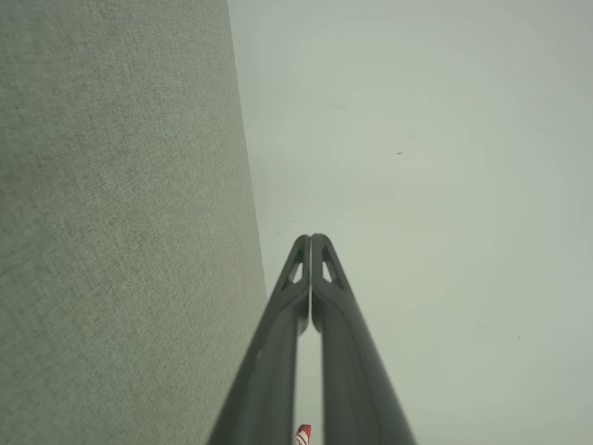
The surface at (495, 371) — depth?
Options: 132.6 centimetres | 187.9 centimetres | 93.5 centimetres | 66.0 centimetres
66.0 centimetres
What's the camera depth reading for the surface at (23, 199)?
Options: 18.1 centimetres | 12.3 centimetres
12.3 centimetres
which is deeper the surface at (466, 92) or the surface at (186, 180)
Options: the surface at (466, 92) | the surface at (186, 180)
the surface at (466, 92)
